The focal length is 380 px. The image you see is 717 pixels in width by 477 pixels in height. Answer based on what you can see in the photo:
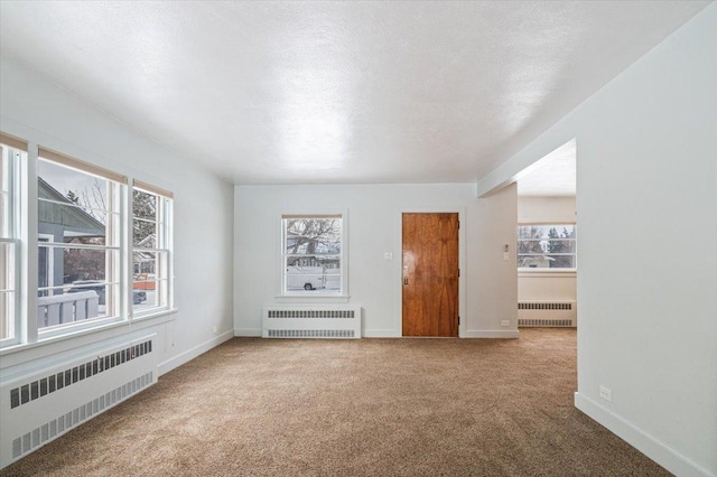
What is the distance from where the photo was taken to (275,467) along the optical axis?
235cm

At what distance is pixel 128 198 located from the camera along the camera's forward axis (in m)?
3.67

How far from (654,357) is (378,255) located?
4300 mm

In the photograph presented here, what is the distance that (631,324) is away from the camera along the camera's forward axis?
2.56m

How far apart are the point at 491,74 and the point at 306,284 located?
4.70 meters

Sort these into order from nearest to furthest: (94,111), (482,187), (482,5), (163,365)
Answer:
(482,5) < (94,111) < (163,365) < (482,187)

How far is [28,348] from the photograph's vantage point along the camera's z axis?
258 centimetres

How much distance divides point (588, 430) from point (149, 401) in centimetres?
364

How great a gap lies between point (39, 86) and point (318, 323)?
4.55 m

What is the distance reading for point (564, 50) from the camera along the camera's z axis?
2.24 meters

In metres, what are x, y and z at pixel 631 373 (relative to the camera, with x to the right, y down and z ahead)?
(1.84, 0.91, 2.55)

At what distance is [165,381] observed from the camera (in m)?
3.99

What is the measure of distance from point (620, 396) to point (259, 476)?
2.50 metres

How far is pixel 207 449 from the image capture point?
8.43ft

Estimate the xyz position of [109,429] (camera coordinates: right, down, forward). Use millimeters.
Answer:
(-1876, 1438, 2855)

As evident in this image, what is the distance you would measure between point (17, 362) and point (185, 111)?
7.13 ft

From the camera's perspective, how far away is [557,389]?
3740 millimetres

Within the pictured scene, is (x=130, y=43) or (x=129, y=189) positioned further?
(x=129, y=189)

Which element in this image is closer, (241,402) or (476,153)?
(241,402)

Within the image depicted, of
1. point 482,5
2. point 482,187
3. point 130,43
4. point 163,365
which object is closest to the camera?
point 482,5

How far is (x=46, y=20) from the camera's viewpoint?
1.99 m

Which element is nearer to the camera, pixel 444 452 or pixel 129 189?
pixel 444 452

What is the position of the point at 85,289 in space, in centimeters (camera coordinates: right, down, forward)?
(-234, 44, 325)
